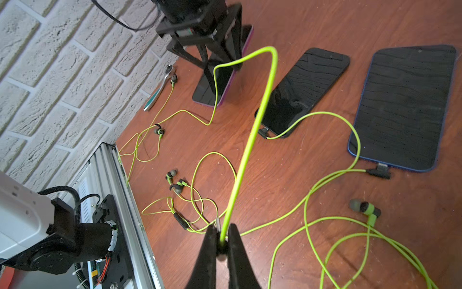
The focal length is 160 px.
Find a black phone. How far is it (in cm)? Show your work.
Pixel: (321, 65)
Opposite edges: (267, 129), (332, 52)
Span in the image = sqrt((332 - 267)^2 + (129 - 52)^2) = 101 px
True span: about 14.7 cm
Depth = focal length * true span / span in the image = 160 * 14.7 / 101 = 23.3 cm
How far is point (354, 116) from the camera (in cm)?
20.8
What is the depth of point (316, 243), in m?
0.181
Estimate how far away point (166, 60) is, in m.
0.539
